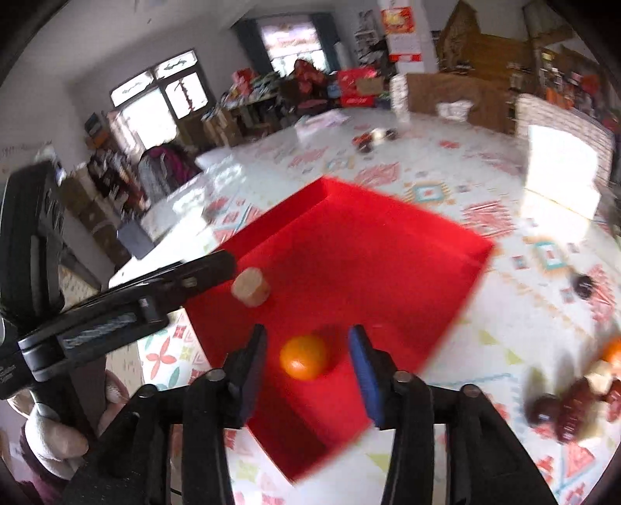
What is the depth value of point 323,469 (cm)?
11.9

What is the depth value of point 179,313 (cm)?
25.6

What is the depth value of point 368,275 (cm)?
21.7

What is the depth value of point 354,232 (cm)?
26.2

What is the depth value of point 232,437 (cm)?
14.8

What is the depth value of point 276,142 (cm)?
61.5

